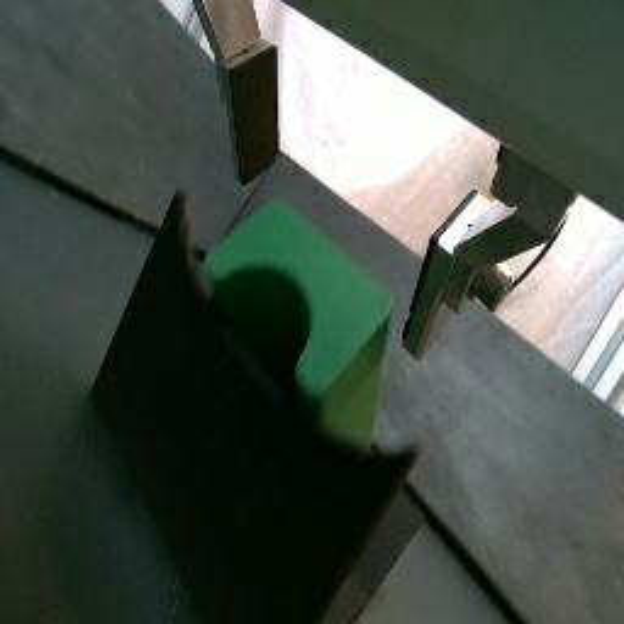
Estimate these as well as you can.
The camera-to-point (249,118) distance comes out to 6 inches.
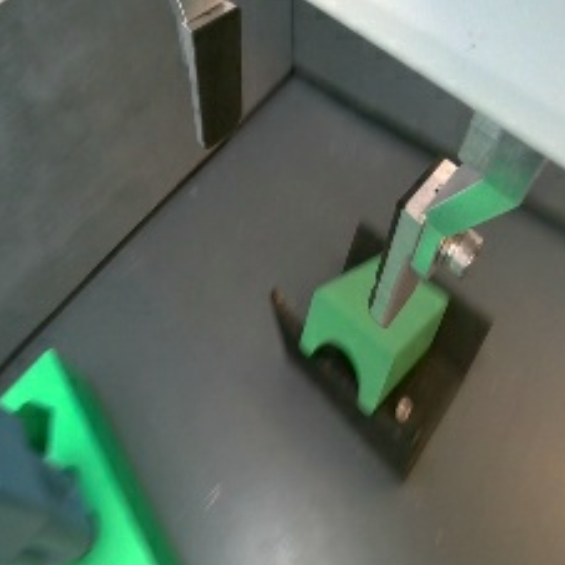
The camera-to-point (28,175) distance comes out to 15 inches.
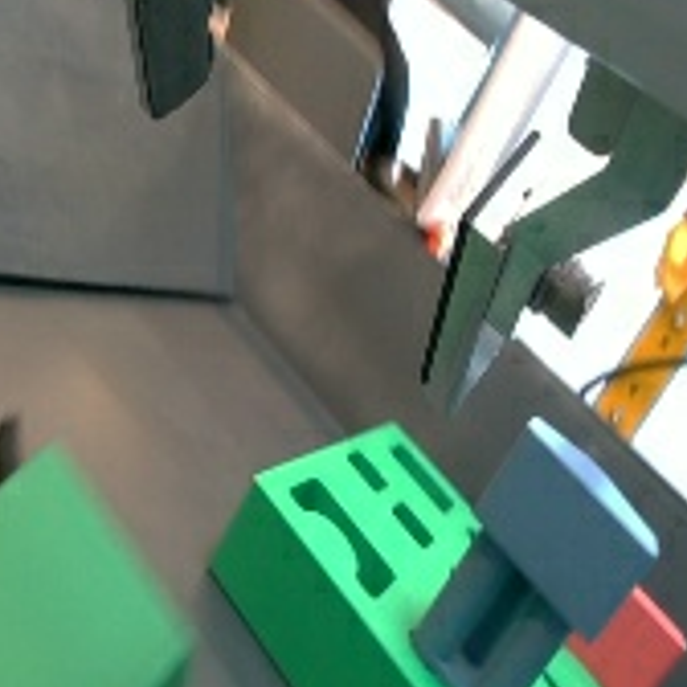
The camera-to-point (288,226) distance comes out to 25 inches.
